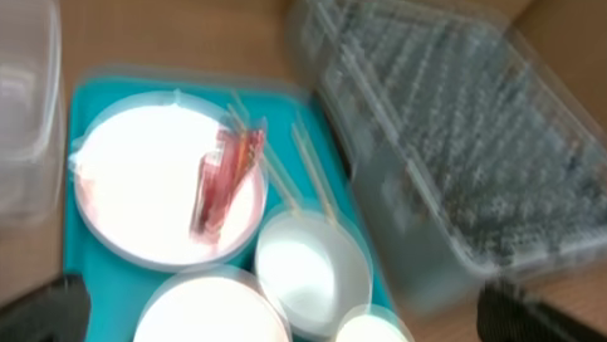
Q1. How far in front of the tool tip does the small red crinkled snack wrapper sit along the gripper's pointing direction, ignoring sideways offset? Round it.
A1. 0.32 m

Q2. What left-right shift would put the TCP in line with the small red crinkled snack wrapper? Round it.
A2. left: 0.06 m

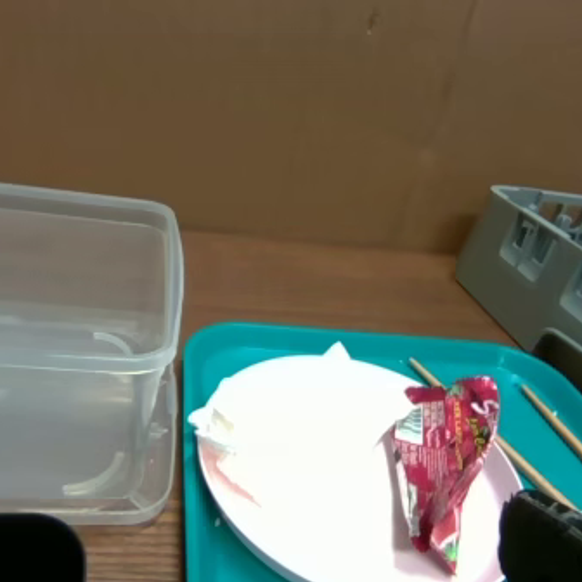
Q3. How far in front of the tool tip does the small red crinkled snack wrapper sit along the gripper's pointing direction, ignoring sideways offset? Round it.
A3. 0.20 m

Q4. What left-right shift would put the TCP in line with the large white round plate located at (x=331, y=543)? Round it.
A4. right: 0.05 m

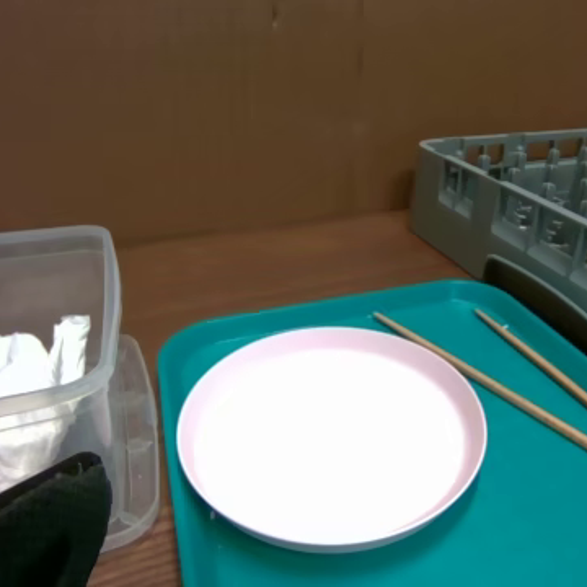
Q5. How far in front of the tool tip does the large white round plate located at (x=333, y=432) sit along the gripper's pointing direction, ignoring sideways offset? Round it.
A5. 0.19 m

Q6. What left-right shift would put the TCP in line with the large white round plate? Round it.
A6. left: 0.02 m

